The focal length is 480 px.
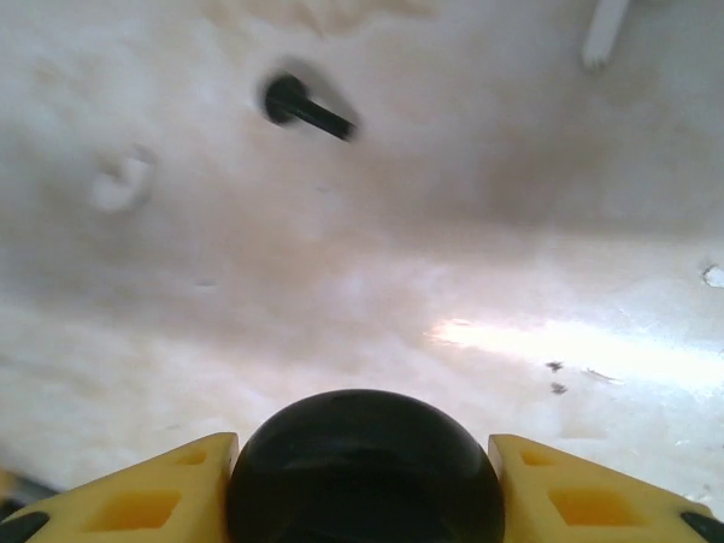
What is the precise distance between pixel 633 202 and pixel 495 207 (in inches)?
1.42

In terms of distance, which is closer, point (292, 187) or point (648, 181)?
point (648, 181)

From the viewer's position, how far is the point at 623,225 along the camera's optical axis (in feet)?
0.423

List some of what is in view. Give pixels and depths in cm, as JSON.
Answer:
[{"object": "round black case", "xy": [365, 476], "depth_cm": 7.1}, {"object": "black earbud", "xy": [304, 106], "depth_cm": 14.6}, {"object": "white earbud", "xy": [123, 182], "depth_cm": 20.0}]

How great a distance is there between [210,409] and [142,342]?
0.155 feet

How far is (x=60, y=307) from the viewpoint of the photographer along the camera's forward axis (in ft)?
0.829

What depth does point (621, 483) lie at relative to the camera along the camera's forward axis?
70mm

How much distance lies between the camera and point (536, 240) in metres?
0.140

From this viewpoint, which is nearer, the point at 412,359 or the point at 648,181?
the point at 648,181

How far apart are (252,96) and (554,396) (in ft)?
0.468

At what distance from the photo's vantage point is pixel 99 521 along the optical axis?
0.066 metres

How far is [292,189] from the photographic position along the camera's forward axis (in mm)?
168

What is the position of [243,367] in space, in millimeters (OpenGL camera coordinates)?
(-52, -43, -209)

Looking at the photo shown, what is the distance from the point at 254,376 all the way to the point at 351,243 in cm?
8.2

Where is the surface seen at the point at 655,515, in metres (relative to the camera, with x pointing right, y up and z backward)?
(0.039, -0.033, -0.062)

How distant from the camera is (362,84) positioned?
0.479 feet

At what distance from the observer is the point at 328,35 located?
145 millimetres

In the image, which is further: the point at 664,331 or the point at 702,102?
the point at 664,331
